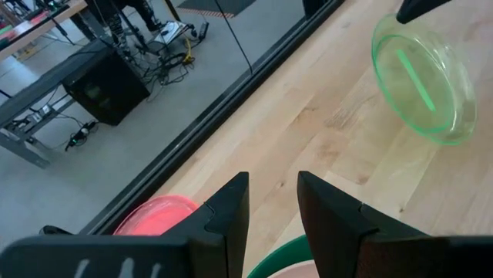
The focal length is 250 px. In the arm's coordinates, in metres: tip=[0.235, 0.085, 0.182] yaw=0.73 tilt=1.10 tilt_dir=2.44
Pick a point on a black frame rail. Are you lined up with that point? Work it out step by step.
Black frame rail: pixel (231, 100)
Spot straight below the gripper: below the picture
Error right in the picture ~ -0.094 m
Error up in the picture ~ 0.303 m
Picture right, in the arm's axes = (cos(yaw), sin(yaw)) = (cos(0.73), sin(0.73)) = (0.745, 0.667)
Picture up, in the arm's axes = (-sin(yaw), cos(yaw)) = (-0.667, 0.745)
Move = error right * picture right + error up * picture up = -0.094 * (0.745, 0.667) + 0.303 * (-0.667, 0.745) = (-0.272, 0.163) m
Goal = tip + move = (0.235, 0.085) + (-0.272, 0.163) = (-0.037, 0.248) m
Distance to move = sqrt((-0.272)**2 + 0.163**2) = 0.317 m
Lined up (within 0.02 m)? 0.317 >= 0.02, so no
